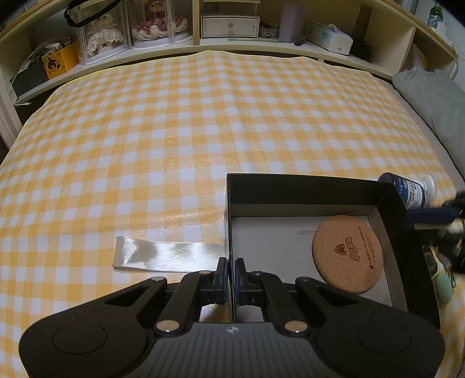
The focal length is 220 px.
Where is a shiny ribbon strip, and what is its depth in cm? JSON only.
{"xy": [168, 256], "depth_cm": 20.6}
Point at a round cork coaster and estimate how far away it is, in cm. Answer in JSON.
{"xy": [347, 258], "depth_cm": 21.1}
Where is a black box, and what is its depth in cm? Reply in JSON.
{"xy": [314, 186], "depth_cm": 20.1}
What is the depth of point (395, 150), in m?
0.321
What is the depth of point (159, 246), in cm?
21.0
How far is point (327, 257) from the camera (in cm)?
21.2
